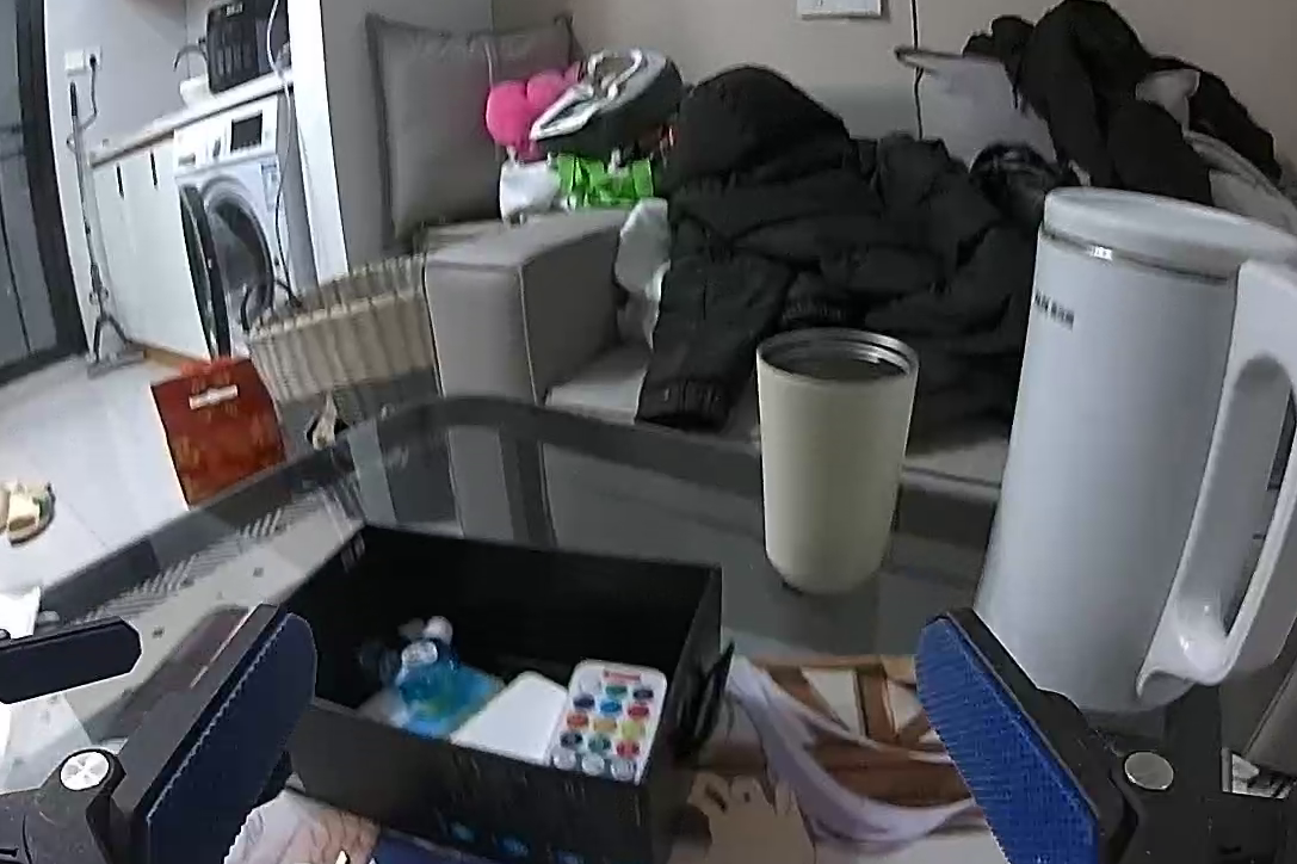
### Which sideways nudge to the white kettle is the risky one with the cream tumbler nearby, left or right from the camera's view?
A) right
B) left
B

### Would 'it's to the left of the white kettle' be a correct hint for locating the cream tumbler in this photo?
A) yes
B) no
A

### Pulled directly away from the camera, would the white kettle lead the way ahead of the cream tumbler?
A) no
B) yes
A

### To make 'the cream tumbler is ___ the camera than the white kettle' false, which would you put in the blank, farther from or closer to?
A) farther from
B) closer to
B

